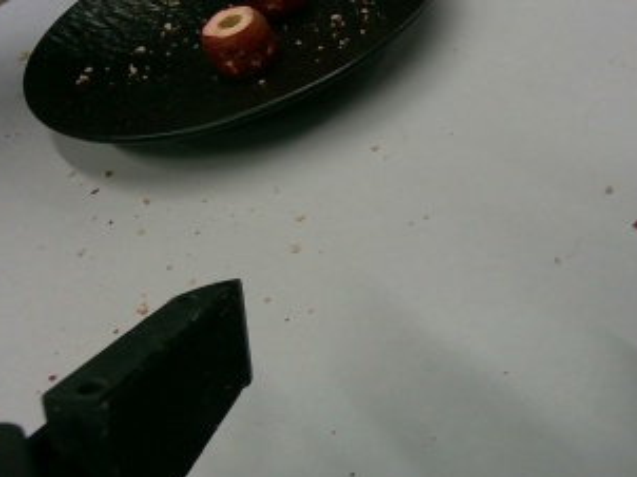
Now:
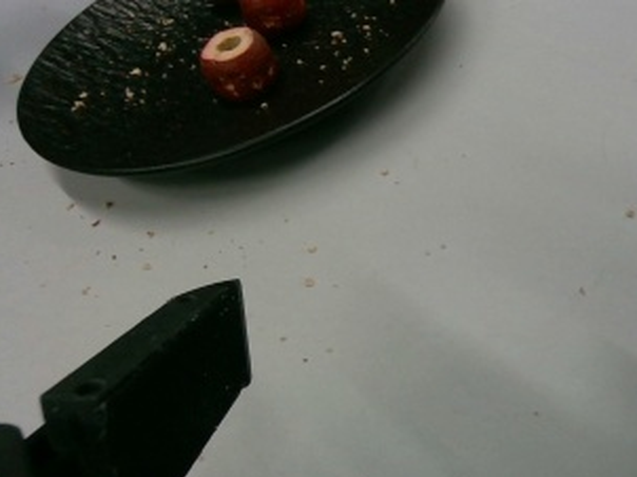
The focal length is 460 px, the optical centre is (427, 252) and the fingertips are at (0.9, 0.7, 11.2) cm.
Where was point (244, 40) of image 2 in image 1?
[244, 18]
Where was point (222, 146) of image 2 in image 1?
[218, 117]
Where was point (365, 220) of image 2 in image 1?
[354, 192]
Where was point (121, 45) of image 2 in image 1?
[127, 24]
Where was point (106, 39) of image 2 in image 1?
[113, 17]
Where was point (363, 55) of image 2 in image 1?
[359, 36]
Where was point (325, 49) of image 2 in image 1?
[324, 31]
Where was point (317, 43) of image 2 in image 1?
[316, 25]
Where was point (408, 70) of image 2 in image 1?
[402, 52]
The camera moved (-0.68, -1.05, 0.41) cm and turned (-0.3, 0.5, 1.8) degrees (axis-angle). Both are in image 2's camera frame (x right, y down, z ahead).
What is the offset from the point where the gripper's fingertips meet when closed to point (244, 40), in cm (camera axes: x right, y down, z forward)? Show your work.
In image 1: (244, 18)
Lens distortion: small
Without the rotation = (244, 18) rotated by (0.3, -0.5, -1.8) degrees = (231, 20)
Parallax in y = 20 - 40 = -20 px
Pixels from centre = 20 - 252 = -232 px
Depth = (focal length * move down - pixels from centre * move ahead) / parallax = (460 * (-1.05) - (-232) * 0.41) / (-20) = (-483 - (-95.12)) / (-20) = -387.88 / (-20) = 19.4 cm
Right of the camera = (x - centre x) * depth / focal length = (244 - 427) * 19.4 / 460 = -7.7 cm
Down from the camera = (y - centre y) * depth / focal length = (40 - 252) * 19.4 / 460 = -8.9 cm
From the fingertips = (right, down, depth) - fingertips = (-7.7, -8.9, 19.4) - (0.9, 0.7, 11.2) = (-8.6, -9.6, 8.2) cm
Is that point where the fingertips would close? no
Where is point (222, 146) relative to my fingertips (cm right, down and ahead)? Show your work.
In image 1: (218, 117)
Lens distortion: small
Without the rotation = (218, 117) rotated by (0.3, -0.5, -1.8) degrees = (209, 121)
Parallax in y = 121 - 146 = -25 px
Pixels from centre = 121 - 252 = -131 px
Depth = (focal length * move down - pixels from centre * move ahead) / parallax = (460 * (-1.05) - (-131) * 0.41) / (-25) = (-483 - (-53.71)) / (-25) = -429.29 / (-25) = 17.2 cm
Right of the camera = (x - centre x) * depth / focal length = (222 - 427) * 17.2 / 460 = -7.7 cm
Down from the camera = (y - centre y) * depth / focal length = (146 - 252) * 17.2 / 460 = -4.0 cm
From the fingertips = (right, down, depth) - fingertips = (-7.7, -4.0, 17.2) - (0.9, 0.7, 11.2) = (-8.6, -4.7, 6.0) cm
Is that point where the fingertips would close? no
